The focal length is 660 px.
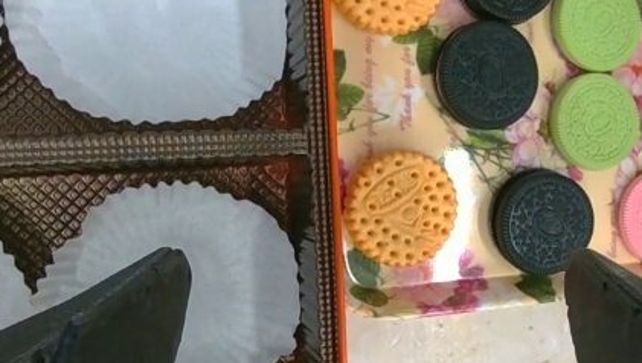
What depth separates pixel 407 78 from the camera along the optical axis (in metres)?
0.281

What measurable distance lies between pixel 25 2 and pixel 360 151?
0.137m

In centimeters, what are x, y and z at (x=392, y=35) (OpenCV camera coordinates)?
(3.1, -6.2, 27.9)

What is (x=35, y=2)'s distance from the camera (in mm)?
245

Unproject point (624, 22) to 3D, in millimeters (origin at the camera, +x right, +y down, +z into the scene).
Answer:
(139, -73, 291)

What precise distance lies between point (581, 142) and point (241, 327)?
0.549 feet

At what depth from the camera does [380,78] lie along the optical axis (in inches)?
10.98

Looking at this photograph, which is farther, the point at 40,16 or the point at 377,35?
the point at 377,35

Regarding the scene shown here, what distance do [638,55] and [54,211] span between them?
26.4cm

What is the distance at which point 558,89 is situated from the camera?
0.965ft

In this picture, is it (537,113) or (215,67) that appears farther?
(537,113)

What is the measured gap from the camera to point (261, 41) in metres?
0.258

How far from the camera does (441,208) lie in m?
0.273

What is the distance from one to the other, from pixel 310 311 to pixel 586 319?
0.129 metres

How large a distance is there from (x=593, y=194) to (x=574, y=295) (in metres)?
0.177

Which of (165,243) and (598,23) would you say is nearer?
(165,243)

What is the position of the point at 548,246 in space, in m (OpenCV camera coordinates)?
(0.099, 0.028, 0.281)

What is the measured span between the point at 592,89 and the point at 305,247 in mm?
150

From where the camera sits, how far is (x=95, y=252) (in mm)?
243

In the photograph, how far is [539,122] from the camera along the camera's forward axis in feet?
0.959

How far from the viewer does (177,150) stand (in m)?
0.224

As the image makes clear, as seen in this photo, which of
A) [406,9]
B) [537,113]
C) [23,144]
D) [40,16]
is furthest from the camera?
[537,113]

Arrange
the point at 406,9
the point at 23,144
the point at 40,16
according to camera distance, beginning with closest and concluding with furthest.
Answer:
the point at 23,144 < the point at 40,16 < the point at 406,9
